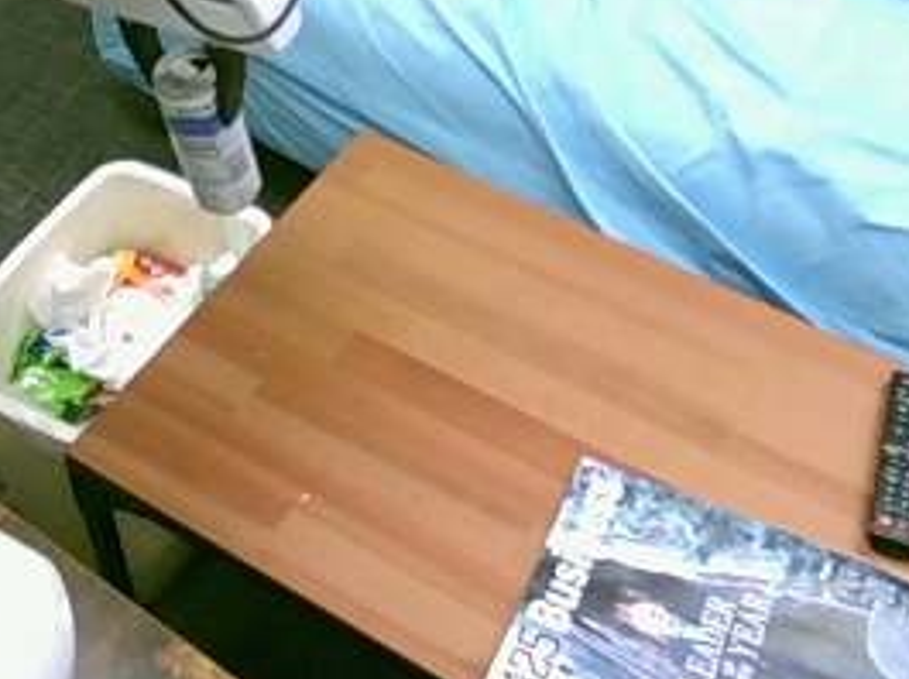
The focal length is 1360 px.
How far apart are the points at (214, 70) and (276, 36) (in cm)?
8.8
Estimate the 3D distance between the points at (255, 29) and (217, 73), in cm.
8.2
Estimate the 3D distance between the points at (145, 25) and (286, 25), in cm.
13.0
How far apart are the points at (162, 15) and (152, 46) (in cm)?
5.8
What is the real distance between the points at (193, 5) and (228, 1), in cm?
3.1
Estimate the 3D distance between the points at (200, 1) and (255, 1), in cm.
5.4
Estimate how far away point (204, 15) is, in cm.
94.2
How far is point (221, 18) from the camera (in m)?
0.94
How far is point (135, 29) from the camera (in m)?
1.01
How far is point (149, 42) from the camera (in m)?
1.01
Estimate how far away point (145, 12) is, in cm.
97.3
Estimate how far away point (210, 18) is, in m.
0.94
